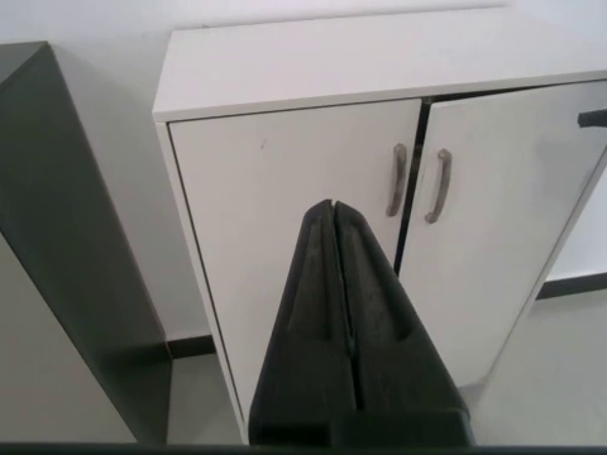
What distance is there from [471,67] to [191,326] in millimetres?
832

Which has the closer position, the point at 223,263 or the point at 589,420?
the point at 223,263

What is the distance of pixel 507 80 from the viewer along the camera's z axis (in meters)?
0.414

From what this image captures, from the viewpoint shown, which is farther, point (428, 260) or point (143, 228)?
point (143, 228)

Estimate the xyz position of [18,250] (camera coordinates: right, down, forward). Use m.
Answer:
(-0.302, 0.025, 0.440)

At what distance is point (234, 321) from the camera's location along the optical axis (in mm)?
579

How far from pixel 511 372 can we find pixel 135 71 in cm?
103.9

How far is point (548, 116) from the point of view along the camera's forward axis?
1.481ft

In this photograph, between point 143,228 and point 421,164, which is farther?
point 143,228

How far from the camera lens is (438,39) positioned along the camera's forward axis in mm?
527

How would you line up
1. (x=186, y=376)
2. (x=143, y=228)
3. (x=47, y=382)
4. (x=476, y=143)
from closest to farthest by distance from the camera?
(x=476, y=143) → (x=47, y=382) → (x=143, y=228) → (x=186, y=376)

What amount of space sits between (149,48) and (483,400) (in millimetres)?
971

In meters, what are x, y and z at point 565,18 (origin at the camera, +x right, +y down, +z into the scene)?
(0.431, -0.344, 0.698)

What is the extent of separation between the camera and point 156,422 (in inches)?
33.82

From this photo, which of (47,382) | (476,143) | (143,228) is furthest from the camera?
(143,228)

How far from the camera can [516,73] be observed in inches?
16.70

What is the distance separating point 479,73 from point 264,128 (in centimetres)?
22.4

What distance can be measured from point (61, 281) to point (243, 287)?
0.227 metres

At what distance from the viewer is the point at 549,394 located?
99.5cm

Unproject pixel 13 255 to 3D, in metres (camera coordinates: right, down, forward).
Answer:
(-0.306, 0.030, 0.438)

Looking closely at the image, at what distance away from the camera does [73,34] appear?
0.570 meters

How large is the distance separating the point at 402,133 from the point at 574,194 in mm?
270

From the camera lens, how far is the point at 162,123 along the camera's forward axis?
1.219ft
